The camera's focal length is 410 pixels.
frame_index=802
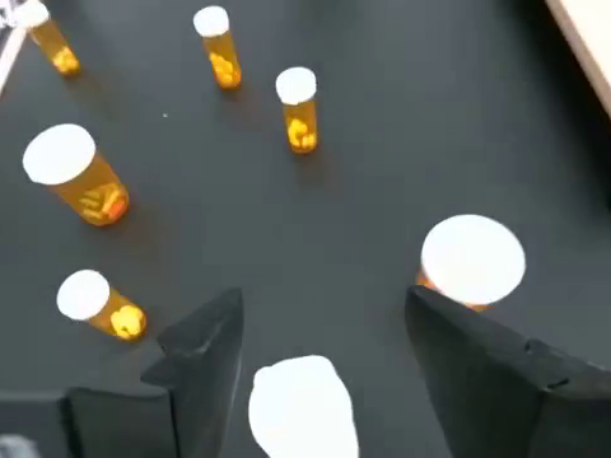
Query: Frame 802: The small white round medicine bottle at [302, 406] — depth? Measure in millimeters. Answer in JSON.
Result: {"estimate_mm": 161}
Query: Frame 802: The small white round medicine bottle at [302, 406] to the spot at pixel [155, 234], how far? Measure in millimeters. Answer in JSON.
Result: {"estimate_mm": 188}
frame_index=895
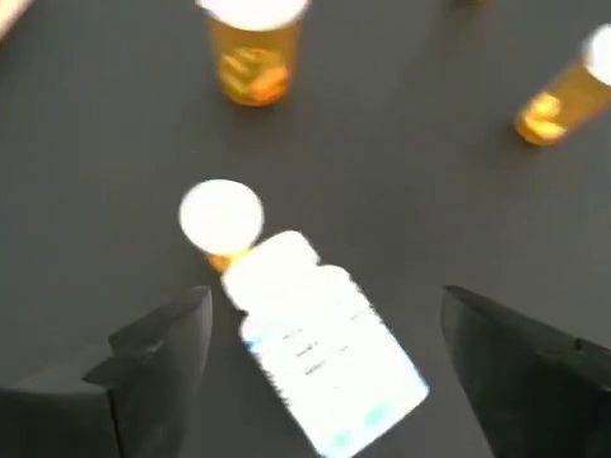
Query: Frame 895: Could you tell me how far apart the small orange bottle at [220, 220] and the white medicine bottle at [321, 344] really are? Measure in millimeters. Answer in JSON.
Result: {"estimate_mm": 58}
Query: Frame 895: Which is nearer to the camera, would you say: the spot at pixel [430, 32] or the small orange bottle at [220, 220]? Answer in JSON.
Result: {"estimate": "small orange bottle at [220, 220]"}
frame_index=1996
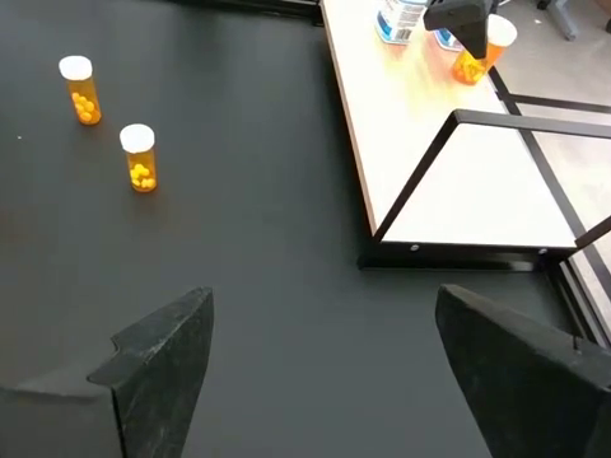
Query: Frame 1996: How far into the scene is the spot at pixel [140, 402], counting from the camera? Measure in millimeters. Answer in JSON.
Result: {"estimate_mm": 63}
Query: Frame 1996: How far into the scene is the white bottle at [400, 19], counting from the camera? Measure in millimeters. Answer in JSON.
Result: {"estimate_mm": 486}
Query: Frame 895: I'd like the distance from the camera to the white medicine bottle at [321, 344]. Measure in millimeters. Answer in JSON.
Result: {"estimate_mm": 150}
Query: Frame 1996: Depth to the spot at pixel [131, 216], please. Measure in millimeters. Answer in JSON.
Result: {"estimate_mm": 356}
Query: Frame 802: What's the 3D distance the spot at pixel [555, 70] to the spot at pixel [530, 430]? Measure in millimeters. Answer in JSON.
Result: {"estimate_mm": 363}
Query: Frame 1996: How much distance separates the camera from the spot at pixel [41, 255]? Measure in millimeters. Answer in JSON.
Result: {"estimate_mm": 319}
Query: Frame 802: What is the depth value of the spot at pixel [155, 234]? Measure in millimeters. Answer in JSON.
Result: {"estimate_mm": 299}
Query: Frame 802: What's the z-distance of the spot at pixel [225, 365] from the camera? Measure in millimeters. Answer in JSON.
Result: {"estimate_mm": 84}
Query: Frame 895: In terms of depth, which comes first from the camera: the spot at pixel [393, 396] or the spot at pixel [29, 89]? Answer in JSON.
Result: {"estimate": "spot at pixel [393, 396]"}
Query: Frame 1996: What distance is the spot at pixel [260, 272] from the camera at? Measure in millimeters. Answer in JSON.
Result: {"estimate_mm": 355}
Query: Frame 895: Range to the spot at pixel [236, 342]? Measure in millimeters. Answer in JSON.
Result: {"estimate_mm": 191}
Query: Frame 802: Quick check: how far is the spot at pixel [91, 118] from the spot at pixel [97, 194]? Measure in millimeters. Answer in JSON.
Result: {"estimate_mm": 120}
